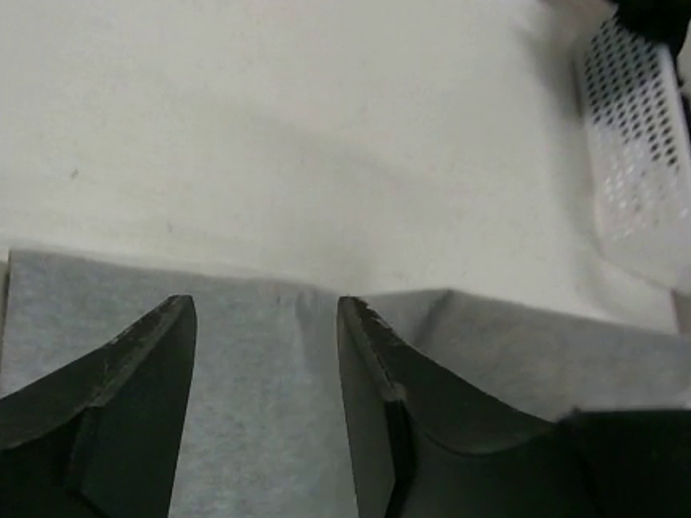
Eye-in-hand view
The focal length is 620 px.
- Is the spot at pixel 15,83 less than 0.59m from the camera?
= Yes.
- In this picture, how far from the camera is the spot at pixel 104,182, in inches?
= 11.4
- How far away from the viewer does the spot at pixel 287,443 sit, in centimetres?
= 30.6
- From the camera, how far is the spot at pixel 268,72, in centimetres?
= 38.6
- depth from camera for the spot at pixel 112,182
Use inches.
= 11.5
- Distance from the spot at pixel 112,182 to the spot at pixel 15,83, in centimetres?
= 6.3
